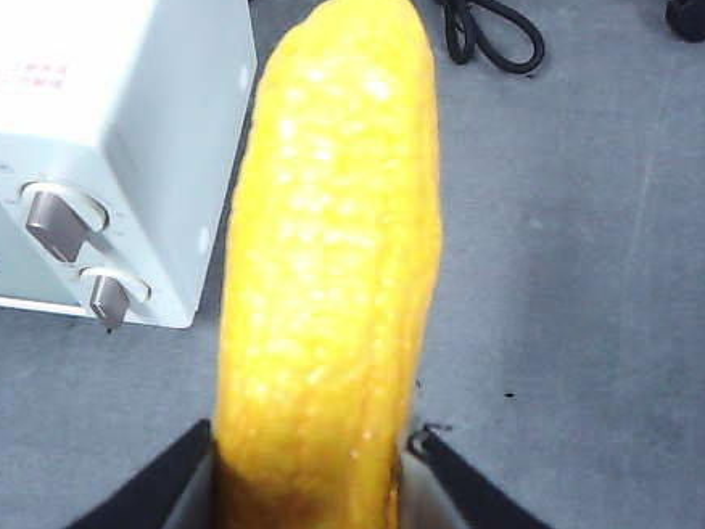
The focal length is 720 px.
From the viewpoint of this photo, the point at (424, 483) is 10.6 centimeters away.
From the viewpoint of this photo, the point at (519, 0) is 57.8 centimeters away.
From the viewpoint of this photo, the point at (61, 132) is 26.7 centimeters away.
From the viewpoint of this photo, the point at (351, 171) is 10.9 centimeters away.
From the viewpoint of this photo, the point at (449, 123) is 52.4 centimeters away.
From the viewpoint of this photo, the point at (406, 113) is 11.2 centimeters away.
